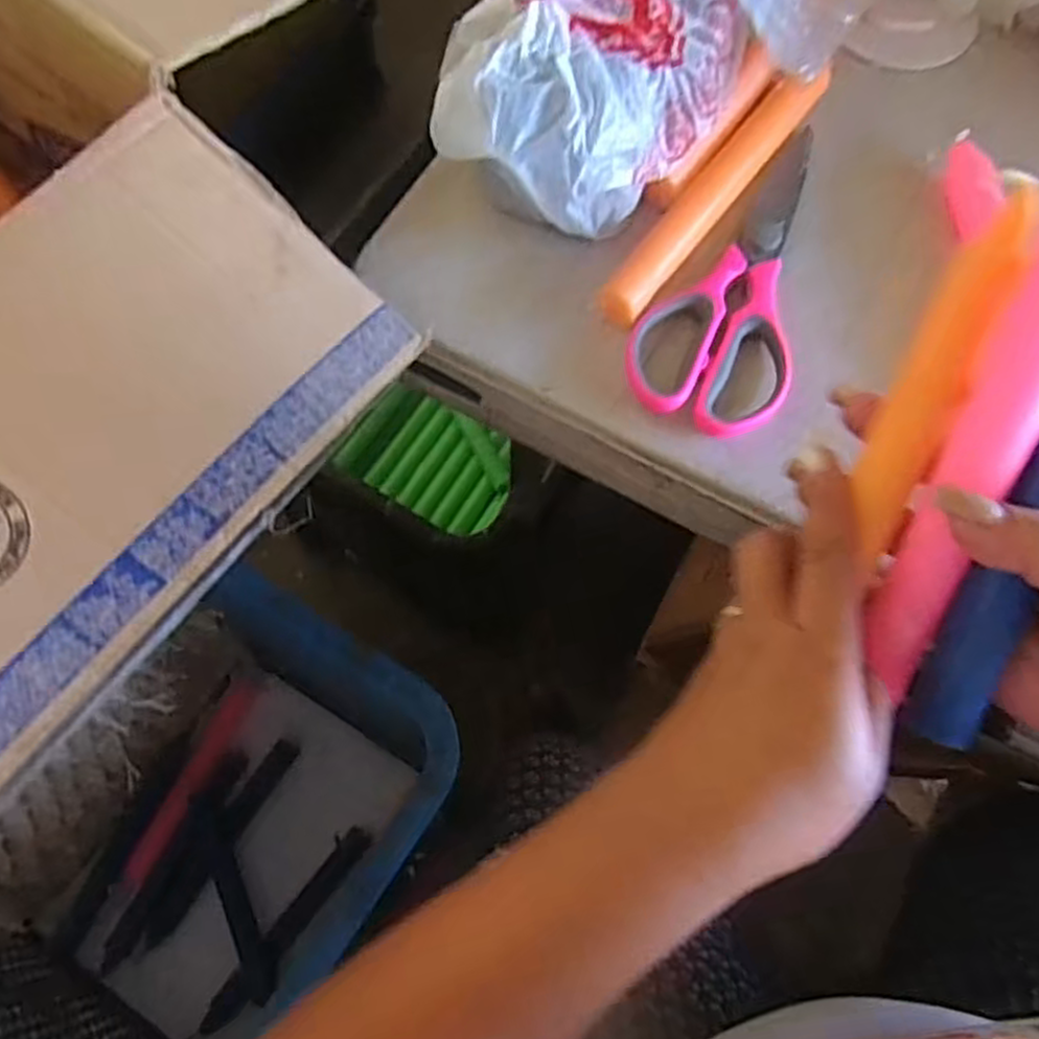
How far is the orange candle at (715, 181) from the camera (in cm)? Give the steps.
Endpoints: (825, 68), (611, 323)
Real span ≈ 16.9 cm
Span in pixels = √((825 − 611)² + (323 − 68)²) = 333 px
Focal length ≈ 780 px
Depth = focal length × real span ÷ span in pixels = 780 × 16.9 ÷ 333 = 39.6 cm
